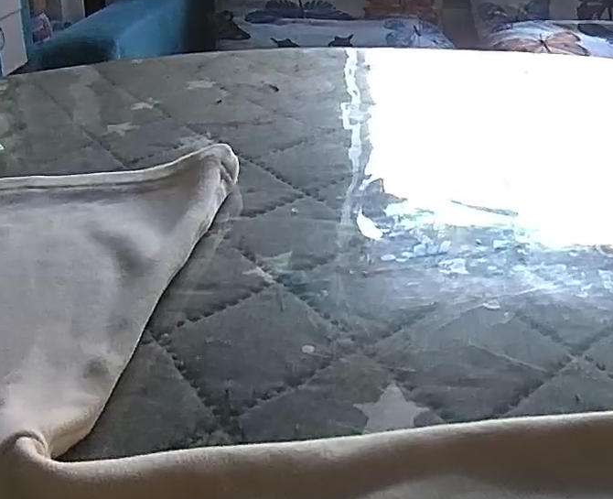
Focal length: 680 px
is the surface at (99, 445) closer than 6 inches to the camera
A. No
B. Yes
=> A. No
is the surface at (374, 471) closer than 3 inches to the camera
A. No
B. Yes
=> A. No
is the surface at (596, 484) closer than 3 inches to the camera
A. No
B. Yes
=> A. No
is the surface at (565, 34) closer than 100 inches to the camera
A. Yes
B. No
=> A. Yes
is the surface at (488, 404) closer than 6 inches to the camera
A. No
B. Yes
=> A. No
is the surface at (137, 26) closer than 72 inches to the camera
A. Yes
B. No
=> A. Yes
